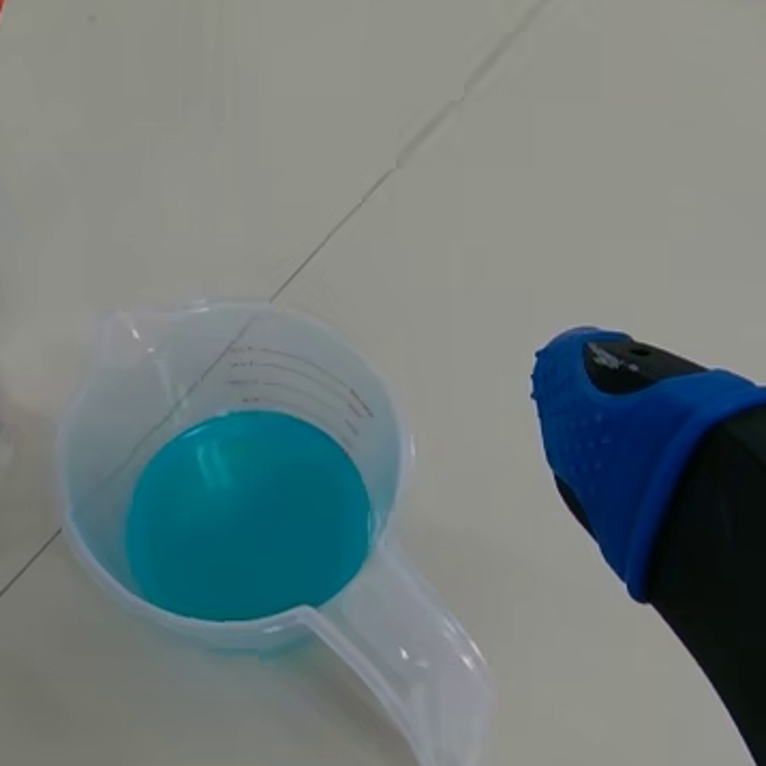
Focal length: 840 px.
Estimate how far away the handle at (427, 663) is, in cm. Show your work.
Real size ≈ 2.6 cm
Endpoints: (380, 698), (466, 635)
Size in pixels = √((466 - 380)² + (698 - 635)²) = 107 px
Distance = focal length · real size / size in pixels = 840 · 2.6 / 107 = 20.4 cm
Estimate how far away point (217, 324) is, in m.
0.241
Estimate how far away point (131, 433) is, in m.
0.258
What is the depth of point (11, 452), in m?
0.323
